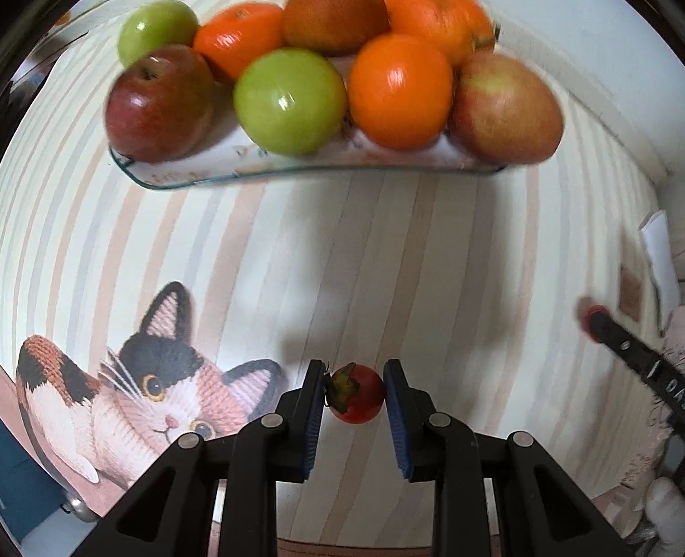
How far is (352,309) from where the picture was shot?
0.169 meters

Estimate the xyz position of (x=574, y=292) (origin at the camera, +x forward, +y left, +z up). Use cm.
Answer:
(19.3, -21.6, -0.9)

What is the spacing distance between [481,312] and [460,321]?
19 mm

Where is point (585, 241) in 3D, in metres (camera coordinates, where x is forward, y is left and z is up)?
(0.201, -0.246, 0.043)

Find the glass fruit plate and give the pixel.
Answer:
[242, 173]

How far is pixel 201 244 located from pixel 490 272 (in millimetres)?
199

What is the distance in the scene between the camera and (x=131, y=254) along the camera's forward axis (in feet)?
0.510

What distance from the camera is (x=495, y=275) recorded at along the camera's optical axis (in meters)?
0.182

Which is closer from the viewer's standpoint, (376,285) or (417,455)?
(417,455)

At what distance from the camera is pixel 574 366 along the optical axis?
187 millimetres

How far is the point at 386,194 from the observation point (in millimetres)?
178

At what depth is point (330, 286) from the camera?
168mm

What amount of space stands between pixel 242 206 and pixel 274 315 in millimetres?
72

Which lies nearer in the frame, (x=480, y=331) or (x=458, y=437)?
(x=458, y=437)

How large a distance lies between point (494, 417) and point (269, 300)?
188mm

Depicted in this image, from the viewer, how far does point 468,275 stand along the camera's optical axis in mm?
180

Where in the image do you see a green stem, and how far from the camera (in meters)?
(339,392), 0.107 meters

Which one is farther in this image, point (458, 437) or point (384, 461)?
point (384, 461)

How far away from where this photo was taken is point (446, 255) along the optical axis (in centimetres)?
17.9
